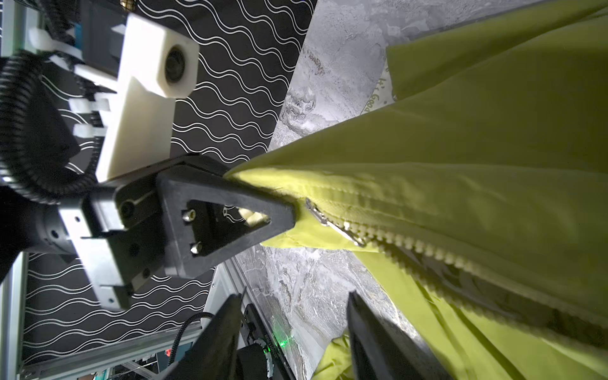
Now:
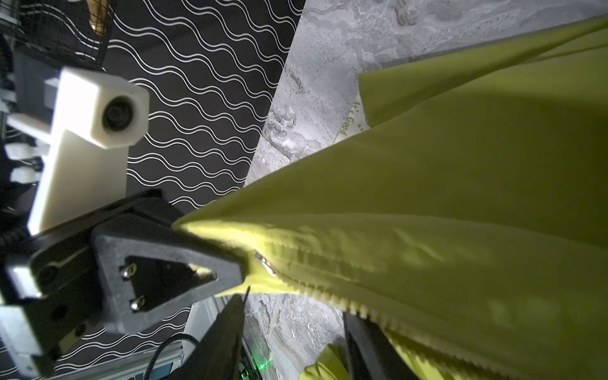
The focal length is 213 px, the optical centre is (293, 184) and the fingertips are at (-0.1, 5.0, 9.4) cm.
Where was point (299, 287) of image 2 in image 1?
[361, 228]
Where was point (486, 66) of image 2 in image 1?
[533, 28]
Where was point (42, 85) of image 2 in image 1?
[109, 32]
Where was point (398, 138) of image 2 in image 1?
[436, 105]
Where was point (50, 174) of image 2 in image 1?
[117, 123]
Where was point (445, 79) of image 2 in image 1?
[485, 44]
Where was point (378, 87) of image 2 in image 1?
[409, 58]
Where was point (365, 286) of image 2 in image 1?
[430, 228]
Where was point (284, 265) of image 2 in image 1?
[344, 209]
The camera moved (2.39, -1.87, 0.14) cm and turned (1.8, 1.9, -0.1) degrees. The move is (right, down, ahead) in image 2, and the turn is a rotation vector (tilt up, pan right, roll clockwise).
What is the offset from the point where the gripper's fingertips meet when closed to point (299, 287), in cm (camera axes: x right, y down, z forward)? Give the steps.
Same point in image 1: (361, 228)
Lens distortion: small
Corrected for the turn = (361, 228) rotated by (-1.8, -1.9, 0.1) degrees = (354, 235)
Parallax in x = 354 − 299 = 55 px
Pixels from centre = 354 − 293 = 61 px
Depth = (focal length × move right − pixels from centre × move ahead) / parallax = (213 × 2.39 − 61 × 0.14) / 55 = (509.07 − 8.54) / 55 = 500.53 / 55 = 9.1 cm
Right of the camera ≈ 0.3 cm
Down from the camera ≈ 4.1 cm
From the fingertips = (right, down, depth) − fingertips = (0.3, 4.1, 9.1) − (-0.1, 5.0, 9.4) = (0.4, -0.9, -0.3) cm
Between the fingers? yes
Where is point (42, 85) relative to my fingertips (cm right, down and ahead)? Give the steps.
Same point in image 1: (109, 32)
Lens distortion: small
Corrected for the turn = (109, 32) rotated by (-1.8, -1.9, 0.1) degrees = (101, 37)
Parallax in x = 101 − 42 = 59 px
Pixels from centre = 101 − 293 = -192 px
Depth = (focal length × move right − pixels from centre × move ahead) / parallax = (213 × 2.39 − (-192) × 0.14) / 59 = (509.07 − (-26.88)) / 59 = 535.95 / 59 = 9.1 cm
Right of the camera ≈ -10.7 cm
Down from the camera ≈ -4.0 cm
From the fingertips = (right, down, depth) − fingertips = (-10.7, -4.0, 9.1) − (-0.1, 5.0, 9.4) = (-10.6, -9.0, -0.3) cm
Between the fingers? no
